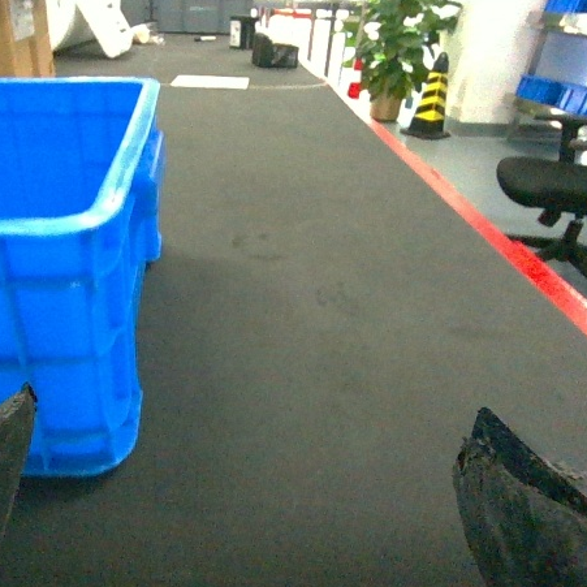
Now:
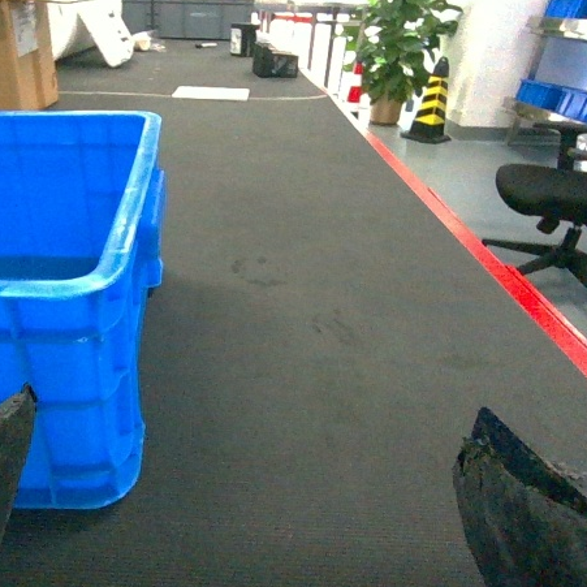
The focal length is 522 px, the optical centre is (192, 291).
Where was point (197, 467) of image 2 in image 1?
[196, 435]
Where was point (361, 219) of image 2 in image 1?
[363, 198]
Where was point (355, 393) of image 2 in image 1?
[361, 363]
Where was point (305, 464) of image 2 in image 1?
[309, 432]
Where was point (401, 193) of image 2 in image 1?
[404, 174]
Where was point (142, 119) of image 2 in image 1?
[139, 85]
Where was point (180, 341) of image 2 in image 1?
[179, 313]
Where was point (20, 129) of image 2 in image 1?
[14, 96]
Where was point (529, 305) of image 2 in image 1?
[537, 278]
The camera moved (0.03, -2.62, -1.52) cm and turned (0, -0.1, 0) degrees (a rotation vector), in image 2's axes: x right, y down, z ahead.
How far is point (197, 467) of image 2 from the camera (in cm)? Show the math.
Same point in image 1: (196, 435)
Lens distortion: small
Without the rotation = (196, 435) rotated by (0, 0.1, 0) degrees = (197, 435)
Disparity in y = 435 - 467 = -32 px
Pixels from centre = 435 - 291 = 144 px
Depth = (focal length · move down - pixels from centre · move ahead) / disparity = (522 · (-2.62) - 144 · (-1.52)) / (-32) = (-1367.64 - (-218.88)) / (-32) = -1148.76 / (-32) = 35.9 cm
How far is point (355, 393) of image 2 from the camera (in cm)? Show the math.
Same point in image 1: (361, 363)
Lens distortion: small
Without the rotation = (361, 363) rotated by (0, 0.1, 0) degrees = (362, 363)
Disparity in y = 363 - 393 = -30 px
Pixels from centre = 363 - 291 = 72 px
Depth = (focal length · move down - pixels from centre · move ahead) / disparity = (522 · (-2.62) - 72 · (-1.52)) / (-30) = (-1367.64 - (-109.44)) / (-30) = -1258.2 / (-30) = 41.9 cm
